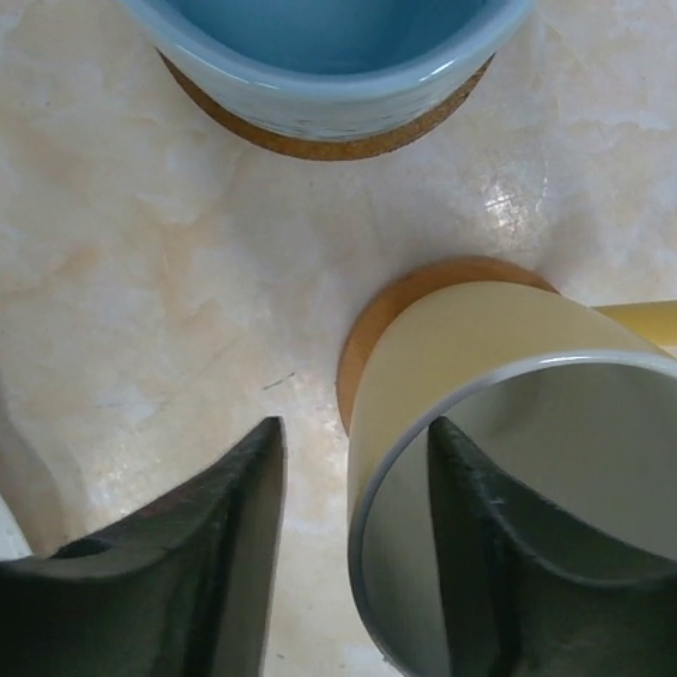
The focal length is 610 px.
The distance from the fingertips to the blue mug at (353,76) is 0.08 m.
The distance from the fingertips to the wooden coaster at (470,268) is 0.08 m.
